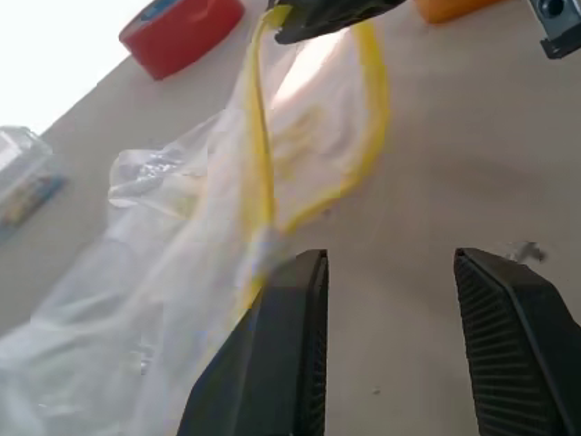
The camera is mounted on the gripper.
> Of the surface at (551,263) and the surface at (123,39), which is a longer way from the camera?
The surface at (123,39)
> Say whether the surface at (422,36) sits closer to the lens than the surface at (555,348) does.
No
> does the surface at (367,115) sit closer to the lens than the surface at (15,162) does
Yes
